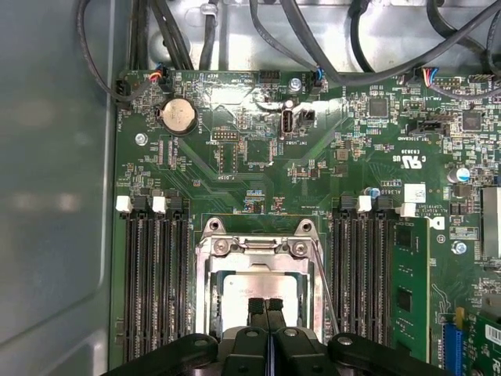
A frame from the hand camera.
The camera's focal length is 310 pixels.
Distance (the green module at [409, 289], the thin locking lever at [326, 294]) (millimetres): 45
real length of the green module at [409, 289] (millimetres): 67
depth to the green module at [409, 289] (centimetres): 16
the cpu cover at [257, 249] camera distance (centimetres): 18
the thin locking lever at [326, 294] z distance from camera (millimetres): 184
